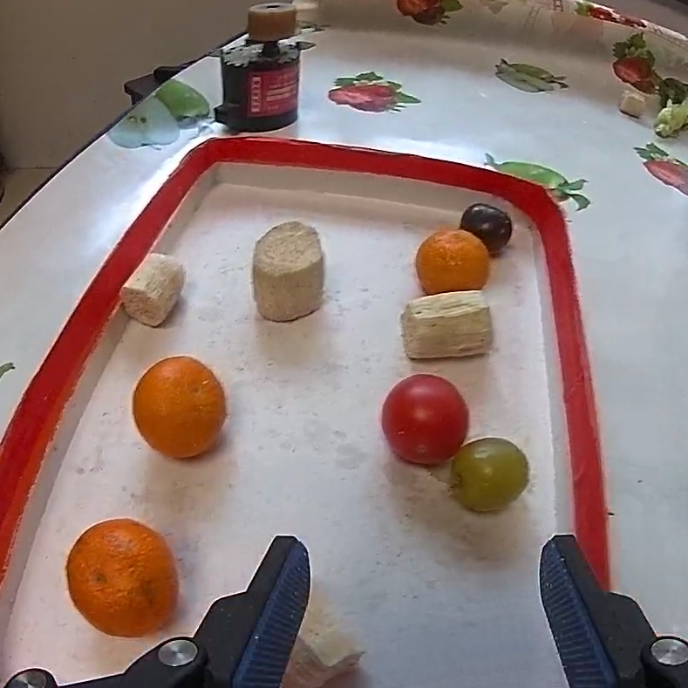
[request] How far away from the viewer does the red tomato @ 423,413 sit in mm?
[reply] 184
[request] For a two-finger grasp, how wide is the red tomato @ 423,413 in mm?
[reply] 30
